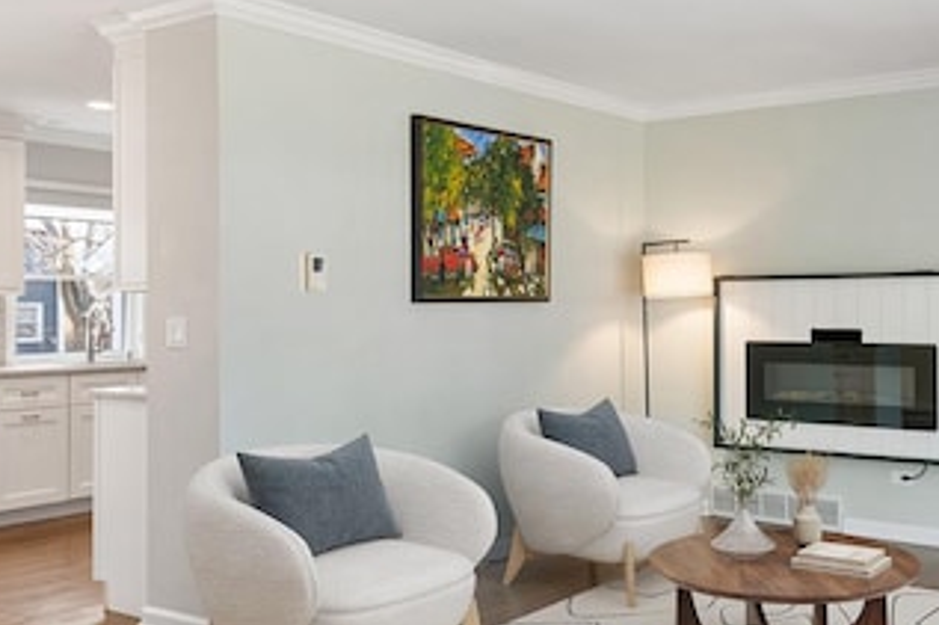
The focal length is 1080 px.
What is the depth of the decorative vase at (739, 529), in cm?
382.6
